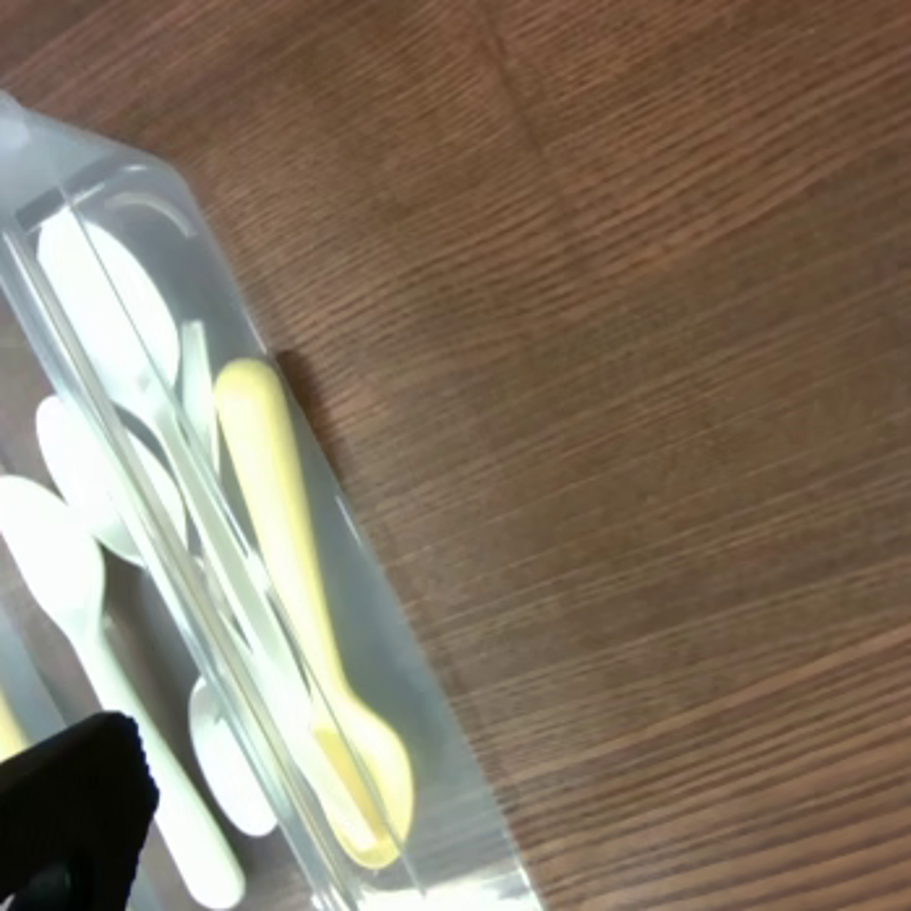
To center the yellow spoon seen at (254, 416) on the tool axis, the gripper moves 0.089 m left and 0.023 m down.
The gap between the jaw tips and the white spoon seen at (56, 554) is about 0.233 m.
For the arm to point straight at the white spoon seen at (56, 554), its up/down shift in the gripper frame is 0.070 m down.
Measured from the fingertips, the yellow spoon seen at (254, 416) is 0.181 m away.
